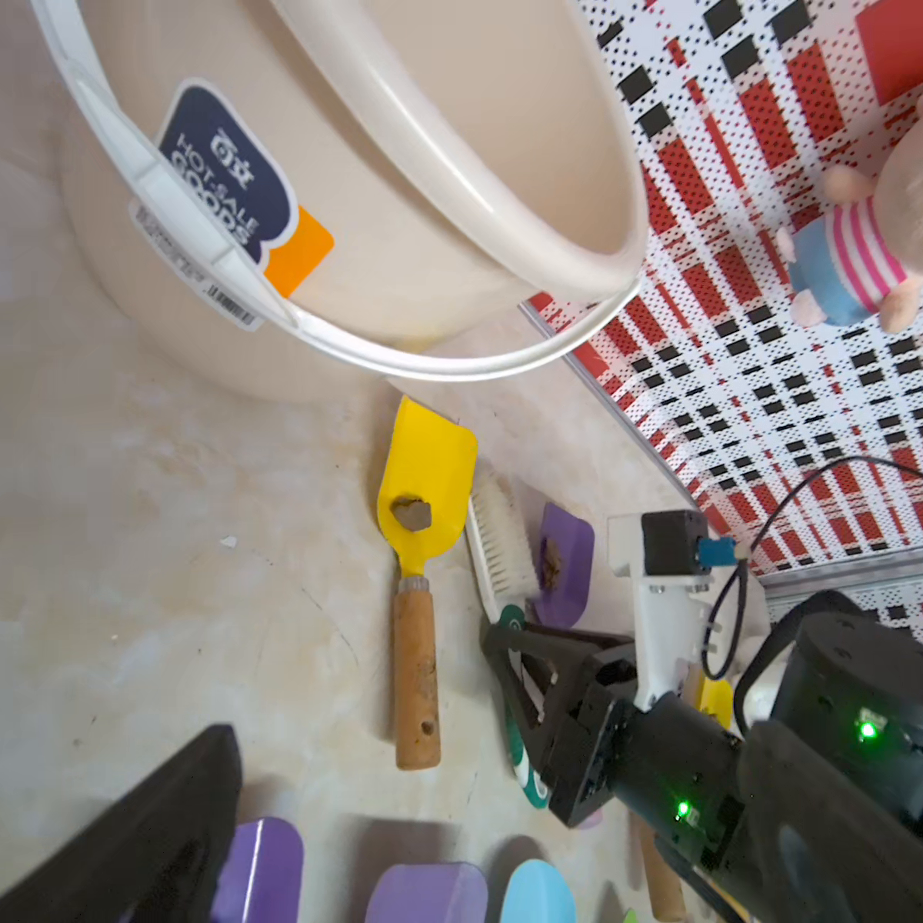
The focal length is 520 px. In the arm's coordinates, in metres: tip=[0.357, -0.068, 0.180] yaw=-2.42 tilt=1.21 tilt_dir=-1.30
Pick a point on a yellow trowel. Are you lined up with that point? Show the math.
Yellow trowel: pixel (431, 450)
Going straight down, the gripper lands at: (146, 766)
Offset right in the picture ≈ 0.111 m
Offset up in the picture ≈ 0.169 m
Picture right, in the arm's axes = (cos(yaw), sin(yaw)) = (cos(-2.42), sin(-2.42)) = (-0.751, -0.661)
Picture up, in the arm's axes = (-sin(yaw), cos(yaw)) = (0.661, -0.751)
Move = offset right · picture right + offset up · picture up = 0.111 · (-0.751, -0.661) + 0.169 · (0.661, -0.751) = (0.028, -0.200) m
Target = tip + move = (0.357, -0.068) + (0.028, -0.200) = (0.385, -0.268) m
Distance to move = √(0.028² + (-0.200)²) = 0.202 m
Lined up (within 0.02 m)? 0.202 ≥ 0.02, so no
